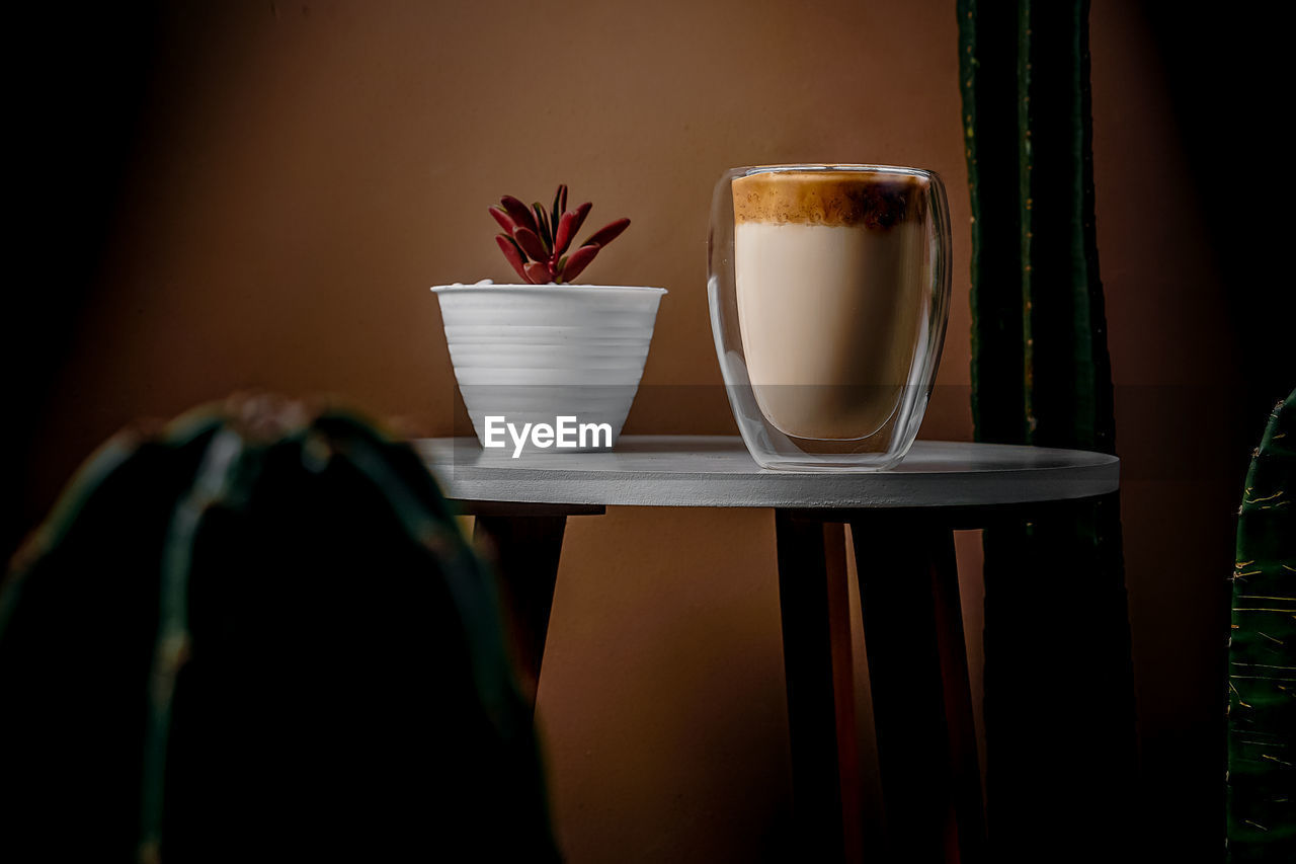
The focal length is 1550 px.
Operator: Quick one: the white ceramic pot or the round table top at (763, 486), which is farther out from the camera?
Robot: white ceramic pot
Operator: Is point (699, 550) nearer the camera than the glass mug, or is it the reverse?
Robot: glass mug
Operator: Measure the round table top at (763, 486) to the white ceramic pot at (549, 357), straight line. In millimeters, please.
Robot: 160
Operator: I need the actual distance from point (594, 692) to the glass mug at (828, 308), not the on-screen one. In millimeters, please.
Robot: 394
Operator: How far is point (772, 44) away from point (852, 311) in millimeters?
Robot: 363
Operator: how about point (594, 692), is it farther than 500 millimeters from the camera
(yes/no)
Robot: Yes
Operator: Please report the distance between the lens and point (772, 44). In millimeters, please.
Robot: 911
